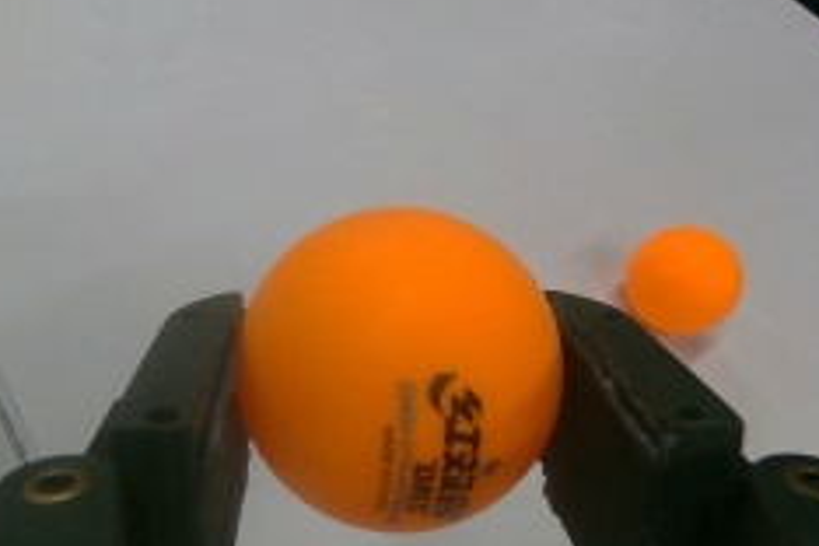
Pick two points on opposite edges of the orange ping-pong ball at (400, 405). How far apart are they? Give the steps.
Actual span ≈ 3.3 cm
Edge pixels: (400, 208), (400, 530)
Apparent span = 530 - 208 = 322 px
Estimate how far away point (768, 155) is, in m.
0.385
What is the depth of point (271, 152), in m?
0.295
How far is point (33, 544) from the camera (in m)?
0.060
